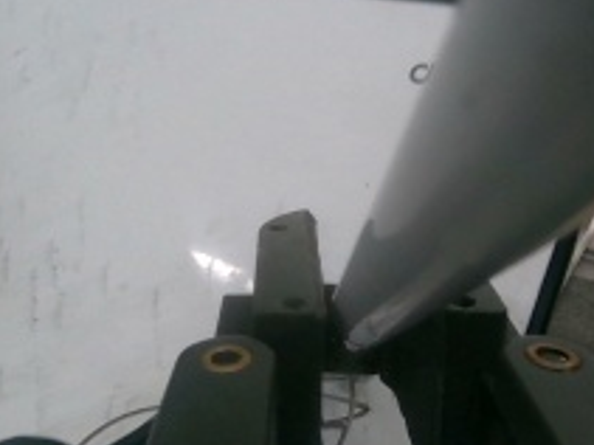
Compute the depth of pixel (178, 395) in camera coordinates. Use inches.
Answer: Around 2.5in
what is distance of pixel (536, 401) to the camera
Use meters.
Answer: Around 0.063m
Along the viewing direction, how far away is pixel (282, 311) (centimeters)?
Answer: Around 7.6cm
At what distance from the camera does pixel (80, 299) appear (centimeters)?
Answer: Around 15.9cm
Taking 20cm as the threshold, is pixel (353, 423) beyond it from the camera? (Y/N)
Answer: N
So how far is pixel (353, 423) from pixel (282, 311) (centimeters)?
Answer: Around 5.4cm
